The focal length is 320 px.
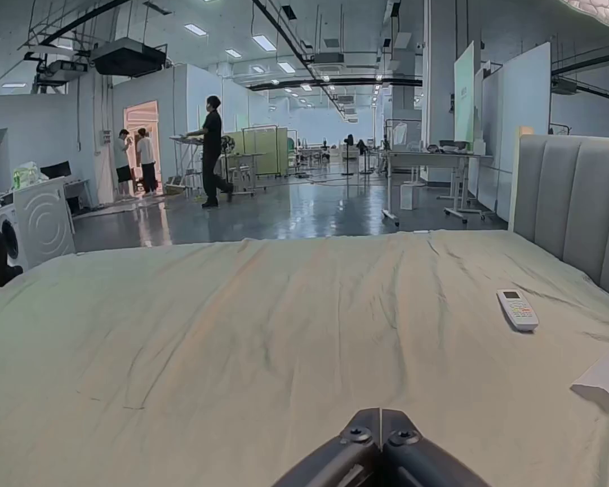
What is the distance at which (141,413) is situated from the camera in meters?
0.36

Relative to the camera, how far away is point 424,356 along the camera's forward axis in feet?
1.36

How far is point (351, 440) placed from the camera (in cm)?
7.8

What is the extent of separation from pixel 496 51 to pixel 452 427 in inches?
293.22

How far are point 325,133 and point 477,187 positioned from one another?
387.0 cm

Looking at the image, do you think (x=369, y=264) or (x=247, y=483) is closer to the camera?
(x=247, y=483)

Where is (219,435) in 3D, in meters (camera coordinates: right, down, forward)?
(-0.108, 0.213, 0.320)

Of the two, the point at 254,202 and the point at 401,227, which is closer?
the point at 401,227

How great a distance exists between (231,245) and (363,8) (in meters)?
7.40

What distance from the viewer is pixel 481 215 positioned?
128.22 inches

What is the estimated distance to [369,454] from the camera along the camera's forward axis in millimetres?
73

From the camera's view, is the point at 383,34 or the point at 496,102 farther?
the point at 383,34

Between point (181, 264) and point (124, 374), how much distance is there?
49.4 cm

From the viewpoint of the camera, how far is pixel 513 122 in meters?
2.56

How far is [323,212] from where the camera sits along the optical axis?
397.7cm

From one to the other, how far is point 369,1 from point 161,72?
4777 millimetres

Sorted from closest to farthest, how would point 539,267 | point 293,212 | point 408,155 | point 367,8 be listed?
point 539,267 < point 408,155 < point 293,212 < point 367,8

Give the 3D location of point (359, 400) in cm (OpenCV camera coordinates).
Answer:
(6.0, 18.9, 35.3)

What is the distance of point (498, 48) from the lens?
16.710 ft

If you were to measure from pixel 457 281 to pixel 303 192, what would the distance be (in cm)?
496.1

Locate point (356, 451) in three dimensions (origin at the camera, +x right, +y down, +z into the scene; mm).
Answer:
(11, 56, 73)

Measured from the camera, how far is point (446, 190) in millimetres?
4952

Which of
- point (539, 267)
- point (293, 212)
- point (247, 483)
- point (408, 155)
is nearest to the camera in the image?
point (247, 483)
